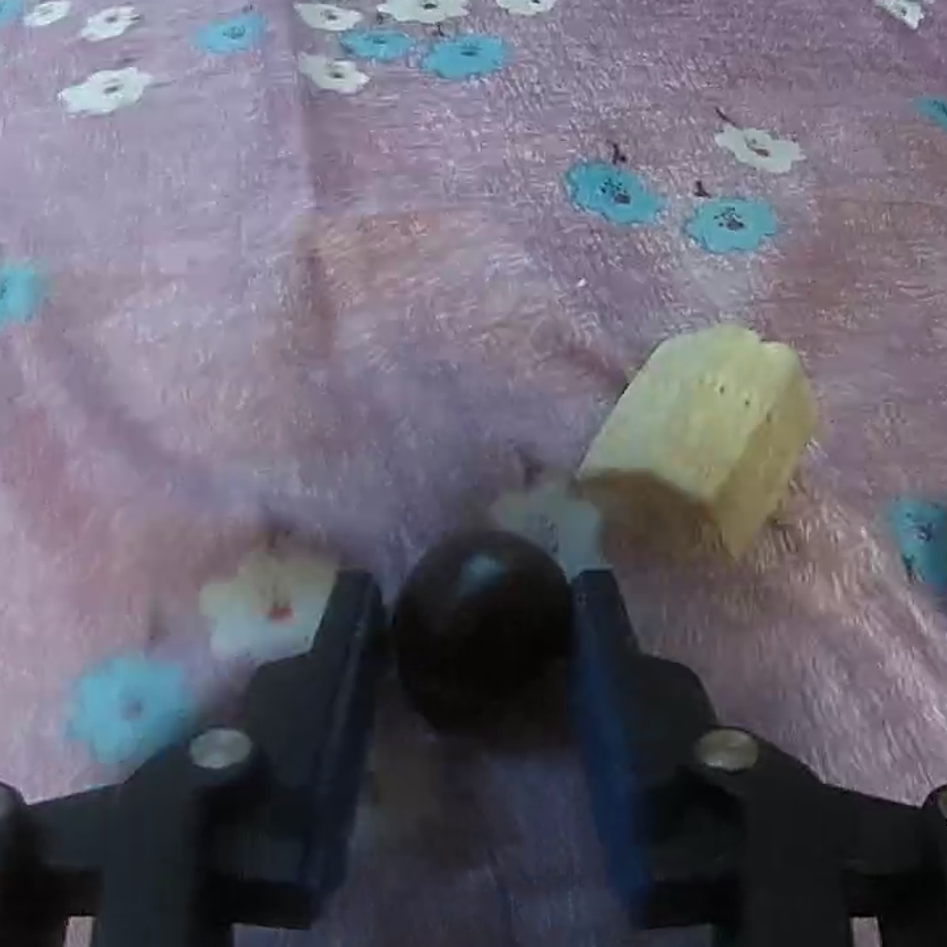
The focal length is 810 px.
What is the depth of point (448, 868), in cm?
10.7
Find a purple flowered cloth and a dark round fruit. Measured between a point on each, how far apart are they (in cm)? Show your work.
Purple flowered cloth: pixel (90, 229), depth ≈ 17.0 cm
Dark round fruit: pixel (485, 603), depth ≈ 11.0 cm
Difference in the image plane ≈ 11.1 cm
Depth difference = 17.0 - 11.0 = 6.0 cm
Total distance = √(difference in the image plane² + depth difference²) = √(11.1² + 6.0²) = 12.6 cm
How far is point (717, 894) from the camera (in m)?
0.065
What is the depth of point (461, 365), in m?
0.156
